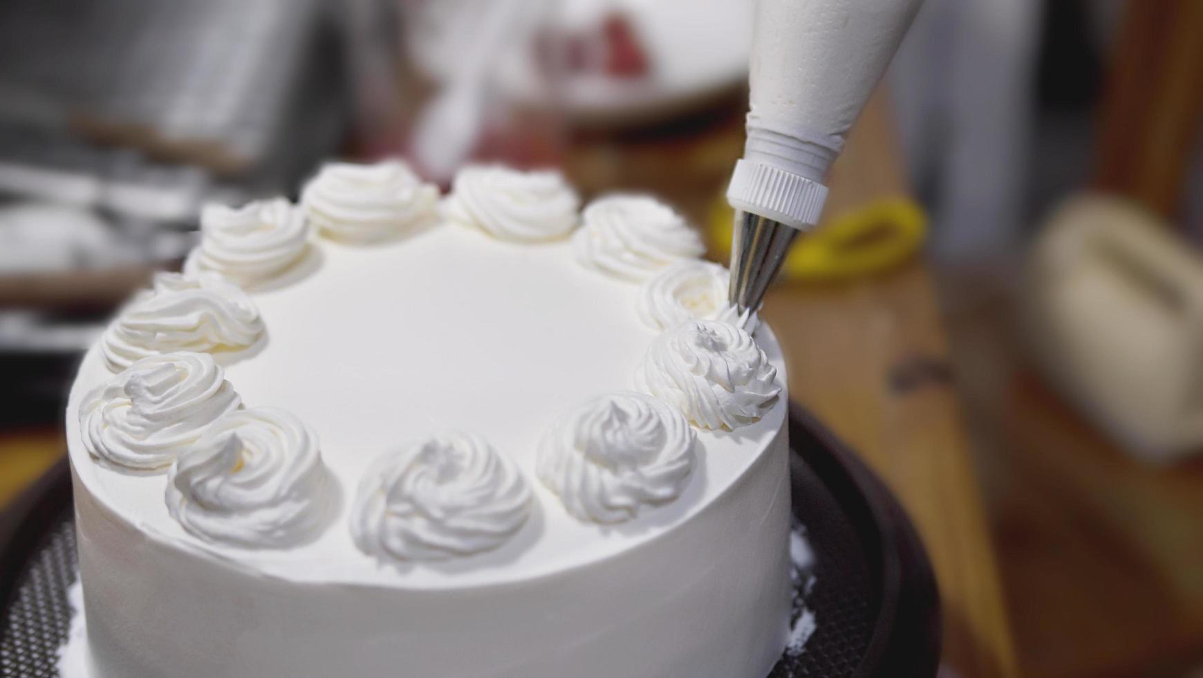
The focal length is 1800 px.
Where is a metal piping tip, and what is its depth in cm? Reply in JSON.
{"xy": [756, 259], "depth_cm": 45.5}
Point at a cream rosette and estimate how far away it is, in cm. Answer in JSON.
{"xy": [439, 500], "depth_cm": 40.3}
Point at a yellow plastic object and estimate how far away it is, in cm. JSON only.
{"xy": [845, 240], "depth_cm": 73.7}
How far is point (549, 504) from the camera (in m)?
0.42
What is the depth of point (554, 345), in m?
0.46
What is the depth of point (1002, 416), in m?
0.94
